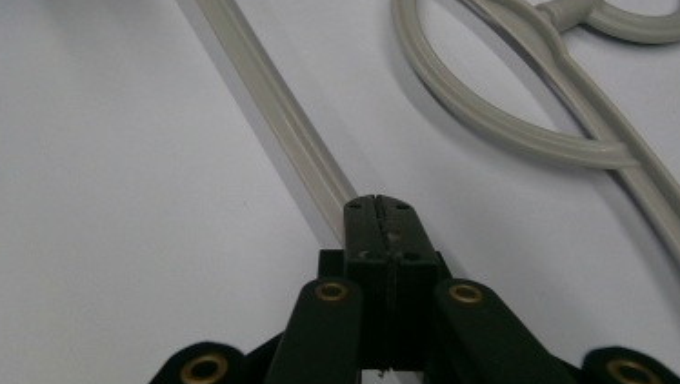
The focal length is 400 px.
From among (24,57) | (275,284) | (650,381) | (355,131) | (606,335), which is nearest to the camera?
(650,381)

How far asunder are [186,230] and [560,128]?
13.3cm

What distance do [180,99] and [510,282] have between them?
132mm

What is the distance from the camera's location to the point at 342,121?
14.5cm

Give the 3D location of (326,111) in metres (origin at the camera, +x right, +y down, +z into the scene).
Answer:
(-0.005, -0.030, 0.147)

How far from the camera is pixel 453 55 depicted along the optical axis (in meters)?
0.155

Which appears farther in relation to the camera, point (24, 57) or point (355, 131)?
point (24, 57)

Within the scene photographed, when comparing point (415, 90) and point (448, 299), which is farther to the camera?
point (415, 90)

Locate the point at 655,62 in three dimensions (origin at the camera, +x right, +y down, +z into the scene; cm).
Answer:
(12.0, -4.9, 15.1)

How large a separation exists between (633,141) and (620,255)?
38mm

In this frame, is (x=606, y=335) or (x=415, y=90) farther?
(x=415, y=90)

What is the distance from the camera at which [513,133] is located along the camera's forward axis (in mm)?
131

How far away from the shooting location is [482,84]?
5.88 inches

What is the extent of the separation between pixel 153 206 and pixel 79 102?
0.058m

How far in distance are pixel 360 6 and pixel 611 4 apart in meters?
0.102

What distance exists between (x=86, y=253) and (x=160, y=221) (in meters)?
0.026

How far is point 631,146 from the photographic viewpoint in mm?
119

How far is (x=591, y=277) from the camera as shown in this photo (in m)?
0.101

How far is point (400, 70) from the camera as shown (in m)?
0.153

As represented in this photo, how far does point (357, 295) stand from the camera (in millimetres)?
68

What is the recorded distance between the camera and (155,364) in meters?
0.115

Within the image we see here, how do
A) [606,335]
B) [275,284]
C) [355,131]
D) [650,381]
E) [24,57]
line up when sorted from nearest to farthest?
1. [650,381]
2. [606,335]
3. [275,284]
4. [355,131]
5. [24,57]

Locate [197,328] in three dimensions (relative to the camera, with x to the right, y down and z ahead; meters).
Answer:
(-0.044, 0.042, 0.119)
